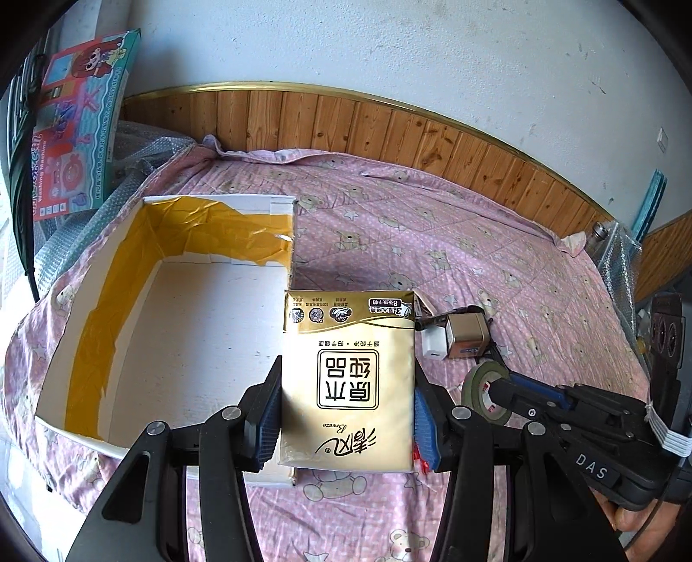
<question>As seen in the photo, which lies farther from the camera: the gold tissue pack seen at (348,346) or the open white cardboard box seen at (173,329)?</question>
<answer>the open white cardboard box</answer>
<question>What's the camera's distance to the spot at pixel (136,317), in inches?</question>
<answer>10.9 in</answer>
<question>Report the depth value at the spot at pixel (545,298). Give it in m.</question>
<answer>0.490 m</answer>
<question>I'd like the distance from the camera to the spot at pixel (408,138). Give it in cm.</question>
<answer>59.2 cm</answer>
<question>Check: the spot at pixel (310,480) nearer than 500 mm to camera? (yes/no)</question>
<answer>yes</answer>
